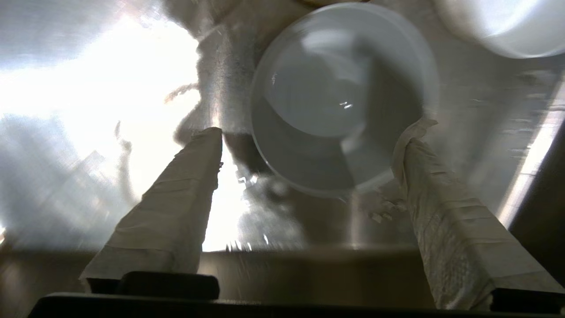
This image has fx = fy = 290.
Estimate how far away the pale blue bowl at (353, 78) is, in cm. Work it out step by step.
True size ~ 15.5 cm
Edge pixels: (280, 175), (401, 16)
Size in the image = sqrt((401 - 280)**2 + (175 - 16)**2) = 200 px
Distance from the camera = focal length * true size / size in the image = 290 * 15.5 / 200 = 22.5 cm
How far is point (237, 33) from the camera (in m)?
0.202
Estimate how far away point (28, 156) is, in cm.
20.3
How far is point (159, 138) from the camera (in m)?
0.216
